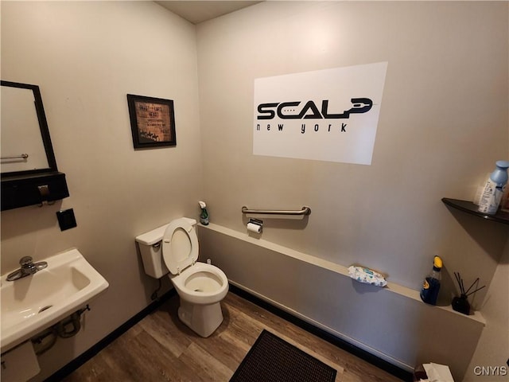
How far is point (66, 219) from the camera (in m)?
1.246
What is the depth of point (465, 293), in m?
1.181
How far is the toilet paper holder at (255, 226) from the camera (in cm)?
185.5
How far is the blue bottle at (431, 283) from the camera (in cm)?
120.8
